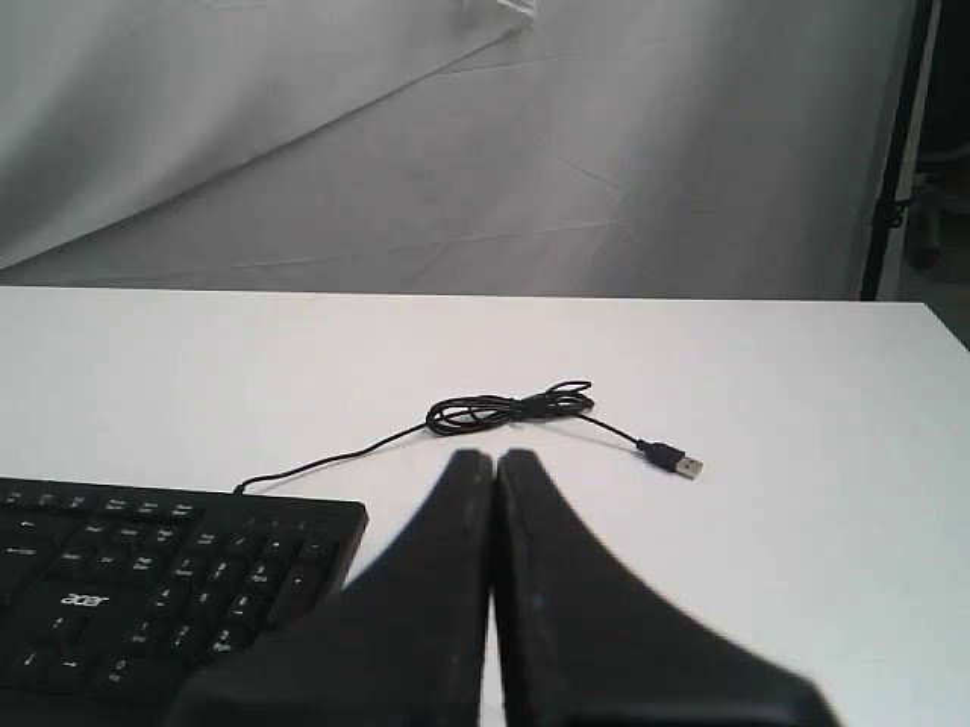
<question>Tell me whether the keyboard at (150, 582) is above or below the gripper axis in the wrist view, and how far.</question>
<answer>down: 0.157 metres</answer>
<question>Relative to the gripper, how far over to the left or right is the keyboard at (150, 582)?</question>
<answer>left: 0.153 metres</answer>
<question>Along the viewing direction, how far away is the keyboard at (150, 582)?</question>
<answer>0.349 metres</answer>
